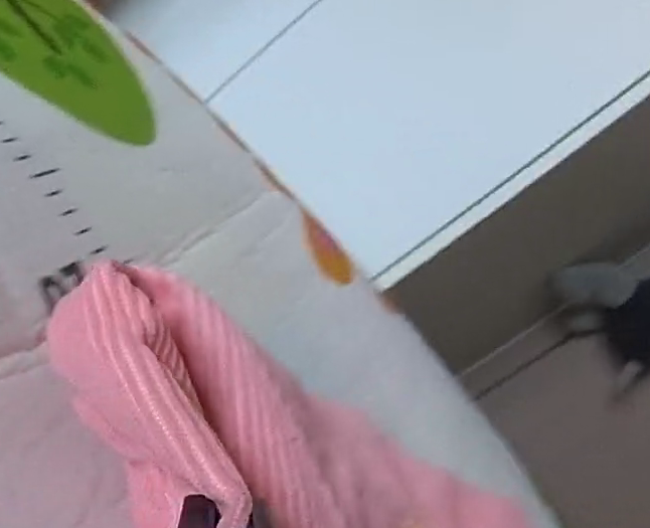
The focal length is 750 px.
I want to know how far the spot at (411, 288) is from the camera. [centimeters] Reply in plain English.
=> Around 90.8 cm.
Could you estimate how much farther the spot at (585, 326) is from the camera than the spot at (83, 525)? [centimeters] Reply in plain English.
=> The spot at (585, 326) sits 101.8 cm further back.
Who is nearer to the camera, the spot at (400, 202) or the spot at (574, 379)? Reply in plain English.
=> the spot at (400, 202)
